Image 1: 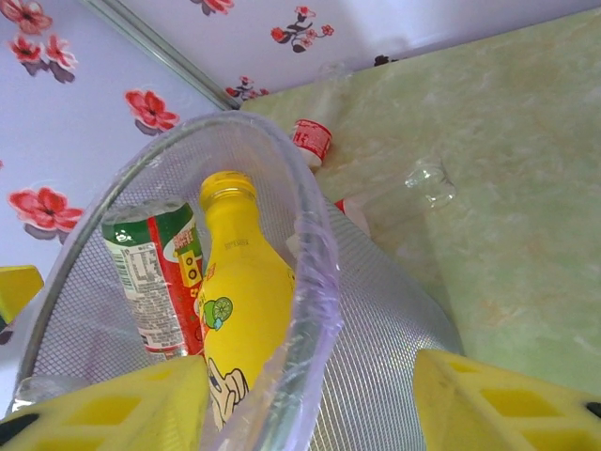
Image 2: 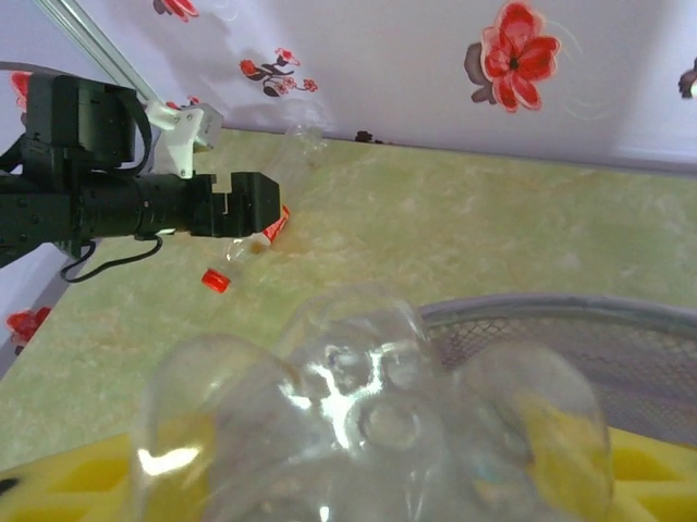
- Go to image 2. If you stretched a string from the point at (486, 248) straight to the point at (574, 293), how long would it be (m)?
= 0.094
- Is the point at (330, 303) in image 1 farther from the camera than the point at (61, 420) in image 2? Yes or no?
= No
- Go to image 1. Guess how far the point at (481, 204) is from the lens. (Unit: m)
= 0.393
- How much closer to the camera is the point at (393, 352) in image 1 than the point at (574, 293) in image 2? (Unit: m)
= 0.193
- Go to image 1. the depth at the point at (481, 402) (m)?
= 0.064
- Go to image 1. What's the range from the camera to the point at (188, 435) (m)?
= 0.081
